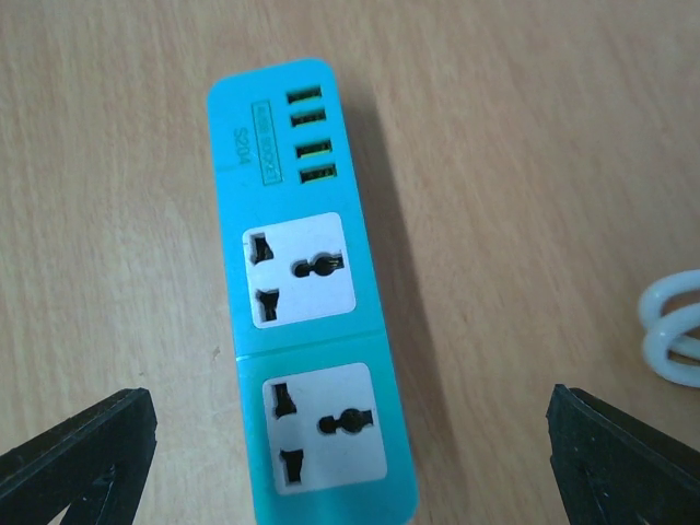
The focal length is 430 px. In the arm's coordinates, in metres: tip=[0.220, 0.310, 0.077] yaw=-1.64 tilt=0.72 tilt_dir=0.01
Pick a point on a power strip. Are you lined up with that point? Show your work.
Power strip: pixel (329, 451)
Where the gripper would land if lowered vertically: (358, 402)
Offset right in the picture: about -0.009 m
Offset up in the picture: about -0.014 m
Picture right, in the arm's axes = (cos(yaw), sin(yaw)) = (cos(-1.64), sin(-1.64)) = (-0.069, -0.998)
Picture up, in the arm's axes = (-sin(yaw), cos(yaw)) = (0.998, -0.069)
Move = offset right * picture right + offset up * picture up = -0.009 * (-0.069, -0.998) + (-0.014) * (0.998, -0.069) = (-0.013, 0.010) m
Target = tip + move = (0.220, 0.310) + (-0.013, 0.010) = (0.207, 0.320) m
Length of the move = sqrt((-0.013)^2 + 0.010^2) = 0.016 m
Lined up (within 0.02 m)? 0.016 < 0.02, so yes
